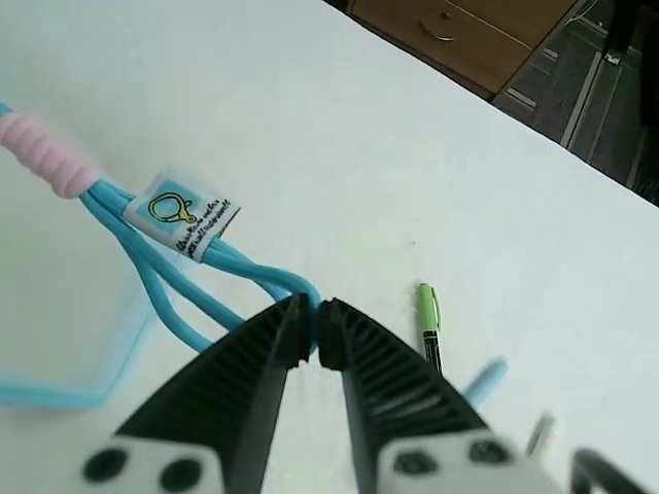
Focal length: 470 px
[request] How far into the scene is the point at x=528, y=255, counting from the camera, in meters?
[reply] 0.424 m
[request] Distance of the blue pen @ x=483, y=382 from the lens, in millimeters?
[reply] 375 mm
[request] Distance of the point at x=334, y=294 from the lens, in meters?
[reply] 0.377 m
